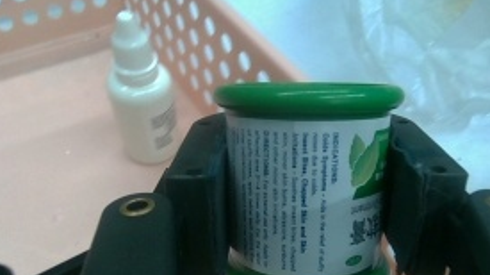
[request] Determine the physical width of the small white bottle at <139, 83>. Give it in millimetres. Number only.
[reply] 30
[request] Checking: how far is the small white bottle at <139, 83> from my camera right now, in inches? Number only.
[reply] 7.0
